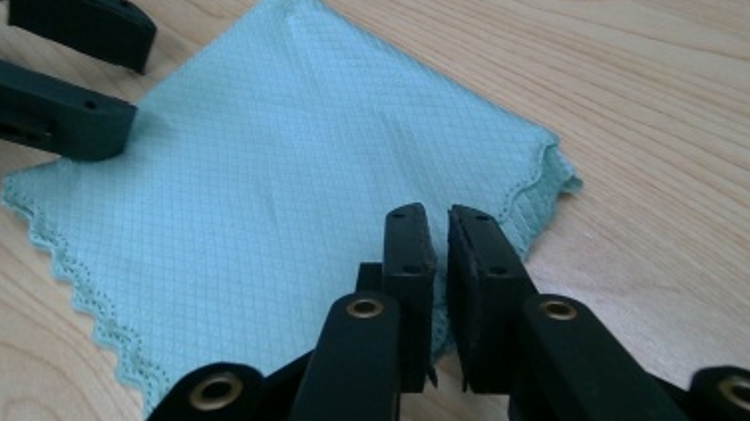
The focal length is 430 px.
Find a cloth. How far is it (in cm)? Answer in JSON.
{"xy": [209, 233], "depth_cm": 12.4}
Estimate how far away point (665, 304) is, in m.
0.11
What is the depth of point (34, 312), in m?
0.12
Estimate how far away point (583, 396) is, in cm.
5.3
